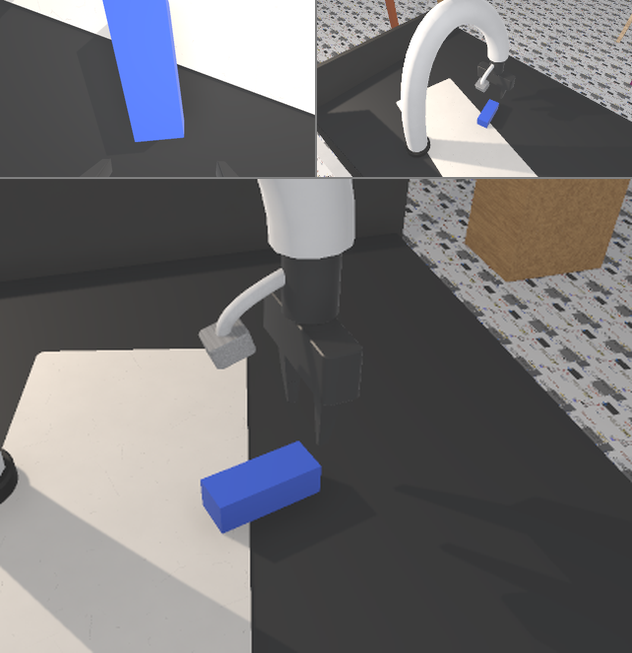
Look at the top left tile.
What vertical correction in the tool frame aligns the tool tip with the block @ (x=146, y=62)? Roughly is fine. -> 6 centimetres up
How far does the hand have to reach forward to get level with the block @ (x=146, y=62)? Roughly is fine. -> roughly 4 centimetres
